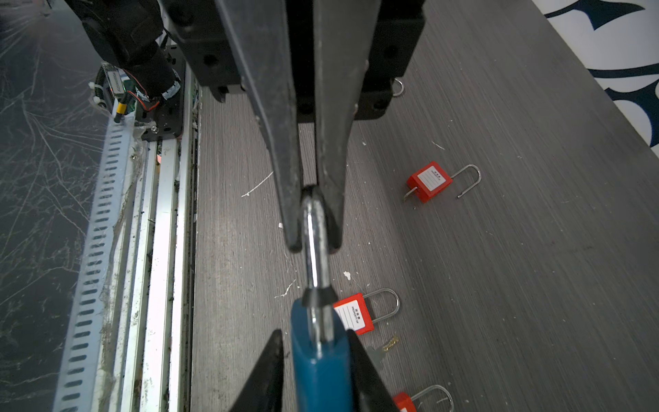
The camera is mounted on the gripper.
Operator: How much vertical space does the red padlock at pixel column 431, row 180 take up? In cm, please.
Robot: Around 2.3 cm
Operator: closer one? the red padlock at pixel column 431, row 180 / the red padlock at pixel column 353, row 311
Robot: The red padlock at pixel column 353, row 311
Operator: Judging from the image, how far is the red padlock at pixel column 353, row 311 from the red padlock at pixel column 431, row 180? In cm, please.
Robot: Around 19.5 cm
